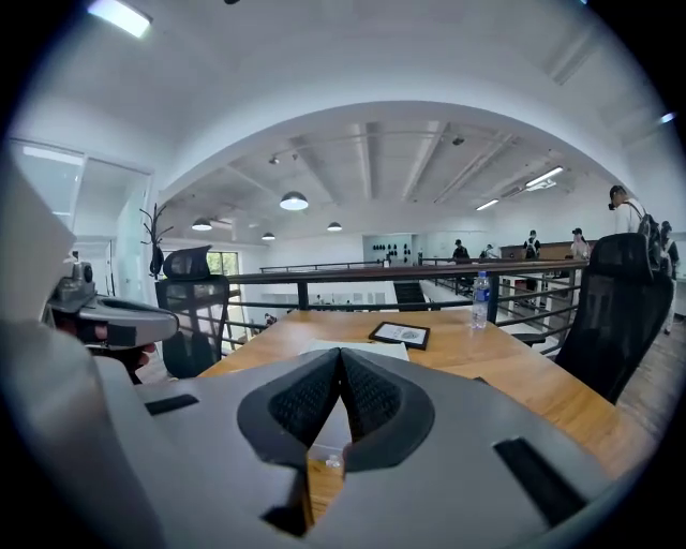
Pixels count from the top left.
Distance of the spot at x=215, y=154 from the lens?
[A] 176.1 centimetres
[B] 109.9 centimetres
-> [B] 109.9 centimetres
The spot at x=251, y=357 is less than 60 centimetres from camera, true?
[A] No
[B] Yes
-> [B] Yes
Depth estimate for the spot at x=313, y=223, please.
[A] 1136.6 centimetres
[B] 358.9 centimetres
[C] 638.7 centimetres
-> [C] 638.7 centimetres
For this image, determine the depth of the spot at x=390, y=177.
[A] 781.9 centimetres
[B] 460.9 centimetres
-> [B] 460.9 centimetres
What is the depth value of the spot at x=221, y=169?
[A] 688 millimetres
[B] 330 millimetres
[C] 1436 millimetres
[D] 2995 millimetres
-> [D] 2995 millimetres
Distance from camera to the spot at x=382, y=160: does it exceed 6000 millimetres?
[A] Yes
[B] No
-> [B] No
